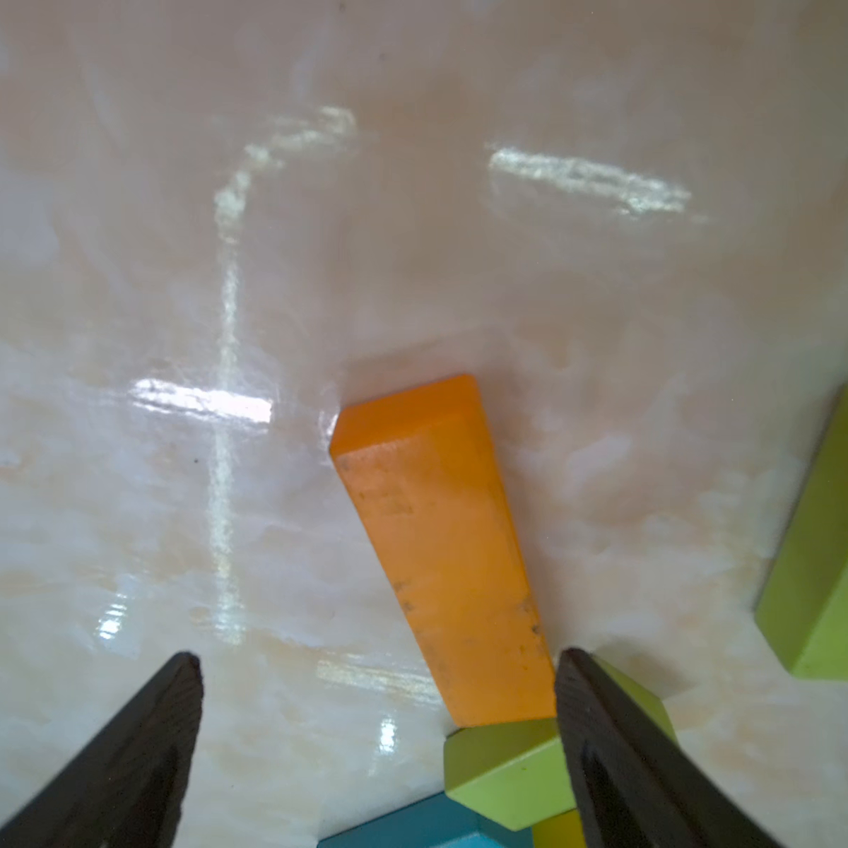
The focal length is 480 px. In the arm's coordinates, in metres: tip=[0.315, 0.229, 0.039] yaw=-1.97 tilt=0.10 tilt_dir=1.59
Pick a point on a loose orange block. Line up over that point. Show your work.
Loose orange block: at (442, 544)
Spot straight below the gripper: (382, 563)
Gap right in the picture ≈ 0.013 m
Gap up in the picture ≈ 0.024 m
Picture right, in the arm's axes = (cos(yaw), sin(yaw)) = (cos(-1.97), sin(-1.97)) = (-0.389, -0.921)
Picture up, in the arm's axes = (-sin(yaw), cos(yaw)) = (0.921, -0.389)
Move = gap right × picture right + gap up × picture up = 0.013 × (-0.389, -0.921) + 0.024 × (0.921, -0.389) = (0.017, -0.021) m
Goal = tip + move = (0.315, 0.229) + (0.017, -0.021) = (0.332, 0.208) m
Length of the move = √(0.017² + (-0.021)²) = 0.027 m
Lined up to begin with (within 0.02 m)? 0.027 ≥ 0.02, so no
